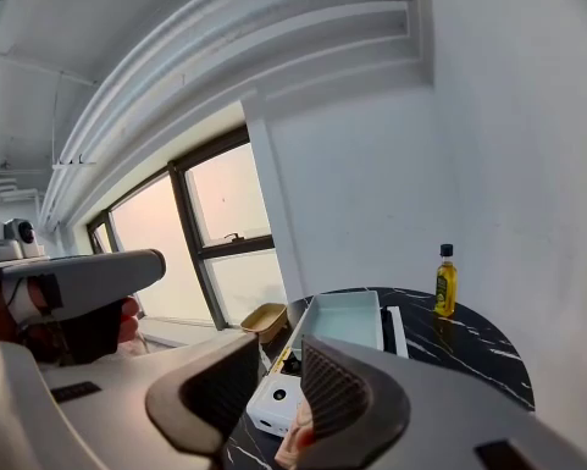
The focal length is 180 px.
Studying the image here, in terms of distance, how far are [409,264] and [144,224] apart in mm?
2573

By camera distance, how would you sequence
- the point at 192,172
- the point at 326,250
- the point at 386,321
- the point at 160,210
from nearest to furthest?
the point at 386,321, the point at 326,250, the point at 192,172, the point at 160,210

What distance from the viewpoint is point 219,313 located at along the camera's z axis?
68.25 inches

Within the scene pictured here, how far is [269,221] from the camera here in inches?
41.61

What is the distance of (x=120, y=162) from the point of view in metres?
1.331

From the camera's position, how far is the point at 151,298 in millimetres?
2079

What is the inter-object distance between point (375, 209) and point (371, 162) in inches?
9.35

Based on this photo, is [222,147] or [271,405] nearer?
[271,405]

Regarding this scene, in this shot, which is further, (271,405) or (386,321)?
(386,321)

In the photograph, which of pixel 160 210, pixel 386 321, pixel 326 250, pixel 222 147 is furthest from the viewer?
pixel 160 210

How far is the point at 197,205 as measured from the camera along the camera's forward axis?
1567 mm

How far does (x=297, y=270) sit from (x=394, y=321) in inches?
28.70

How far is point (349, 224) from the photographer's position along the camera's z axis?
968 millimetres

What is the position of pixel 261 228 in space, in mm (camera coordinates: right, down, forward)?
(-250, -50, 1442)

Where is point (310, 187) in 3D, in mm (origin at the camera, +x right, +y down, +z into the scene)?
(93, -259, 989)

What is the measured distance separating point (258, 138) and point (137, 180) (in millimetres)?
1532

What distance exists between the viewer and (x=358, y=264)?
0.991m

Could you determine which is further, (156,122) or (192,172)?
(192,172)

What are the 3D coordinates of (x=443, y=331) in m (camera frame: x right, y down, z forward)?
(0.397, 0.245, 0.374)

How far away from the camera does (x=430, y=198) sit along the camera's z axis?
2.719ft

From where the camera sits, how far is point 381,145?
85.4 cm

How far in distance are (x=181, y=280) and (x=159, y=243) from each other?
49.3 centimetres

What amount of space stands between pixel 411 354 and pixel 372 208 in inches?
28.46
